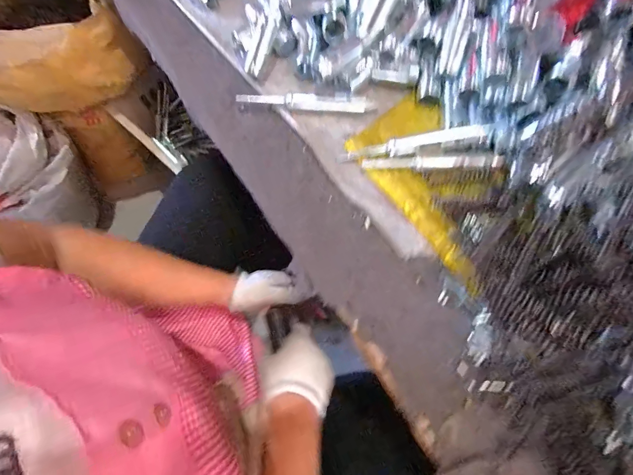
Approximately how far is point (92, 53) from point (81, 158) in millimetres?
370

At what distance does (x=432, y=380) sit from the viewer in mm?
296

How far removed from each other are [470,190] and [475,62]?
135 mm

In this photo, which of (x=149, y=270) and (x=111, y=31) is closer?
(x=149, y=270)

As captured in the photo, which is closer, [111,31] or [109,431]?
[109,431]

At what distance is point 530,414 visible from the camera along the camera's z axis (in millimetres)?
283

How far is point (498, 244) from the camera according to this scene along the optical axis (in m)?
0.316

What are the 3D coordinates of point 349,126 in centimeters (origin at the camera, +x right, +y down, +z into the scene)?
(3.6, -12.4, 35.5)

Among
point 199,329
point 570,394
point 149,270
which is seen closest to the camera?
point 570,394

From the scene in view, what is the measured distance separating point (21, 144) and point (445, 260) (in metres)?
0.836

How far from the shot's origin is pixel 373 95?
362 millimetres

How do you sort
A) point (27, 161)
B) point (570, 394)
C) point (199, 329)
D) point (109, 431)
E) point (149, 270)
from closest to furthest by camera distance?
point (109, 431) < point (570, 394) < point (149, 270) < point (199, 329) < point (27, 161)

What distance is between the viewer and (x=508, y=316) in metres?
0.304

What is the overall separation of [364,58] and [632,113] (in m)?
0.261

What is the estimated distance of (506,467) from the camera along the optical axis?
0.272m

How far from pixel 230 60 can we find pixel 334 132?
0.156 meters

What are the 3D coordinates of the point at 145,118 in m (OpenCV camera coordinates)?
(-0.432, -0.301, 0.803)

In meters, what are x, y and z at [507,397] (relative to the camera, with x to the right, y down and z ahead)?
(0.173, 0.145, 0.288)

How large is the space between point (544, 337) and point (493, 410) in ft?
0.267

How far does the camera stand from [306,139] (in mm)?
354

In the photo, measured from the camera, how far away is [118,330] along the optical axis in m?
0.243

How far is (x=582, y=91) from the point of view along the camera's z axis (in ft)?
0.998

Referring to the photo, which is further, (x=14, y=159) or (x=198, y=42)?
(x=14, y=159)
